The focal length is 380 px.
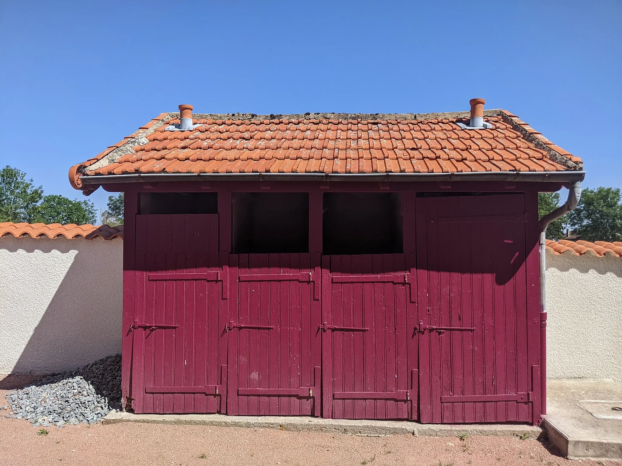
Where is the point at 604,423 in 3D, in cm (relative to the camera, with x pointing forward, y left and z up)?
(451, -348, -226)

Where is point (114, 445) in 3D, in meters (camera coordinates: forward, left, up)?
(4.29, 2.22, -2.40)

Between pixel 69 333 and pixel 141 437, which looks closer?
pixel 141 437

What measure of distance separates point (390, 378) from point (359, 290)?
114cm

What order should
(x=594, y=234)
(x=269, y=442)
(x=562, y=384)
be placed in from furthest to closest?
(x=594, y=234) > (x=562, y=384) > (x=269, y=442)

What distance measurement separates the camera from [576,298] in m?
6.22

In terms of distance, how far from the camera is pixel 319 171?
444cm

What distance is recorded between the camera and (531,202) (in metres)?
4.70

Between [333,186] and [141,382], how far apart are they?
136 inches

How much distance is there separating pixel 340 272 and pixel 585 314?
4.43m

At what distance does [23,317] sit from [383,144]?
22.0ft

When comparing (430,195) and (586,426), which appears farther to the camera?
(430,195)

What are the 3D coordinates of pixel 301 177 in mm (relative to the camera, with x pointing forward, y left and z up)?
(4469, 109, 651)

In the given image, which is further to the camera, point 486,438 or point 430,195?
point 430,195

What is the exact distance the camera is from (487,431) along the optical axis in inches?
178

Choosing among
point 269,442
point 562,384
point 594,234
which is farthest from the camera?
point 594,234

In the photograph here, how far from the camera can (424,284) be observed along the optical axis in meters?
4.72

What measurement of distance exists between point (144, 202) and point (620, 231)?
1335 inches

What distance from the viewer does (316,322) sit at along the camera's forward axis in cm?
476

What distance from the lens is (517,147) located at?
503 centimetres

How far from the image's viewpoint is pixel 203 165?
185 inches

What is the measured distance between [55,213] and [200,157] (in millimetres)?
28495

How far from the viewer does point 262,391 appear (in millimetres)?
4734
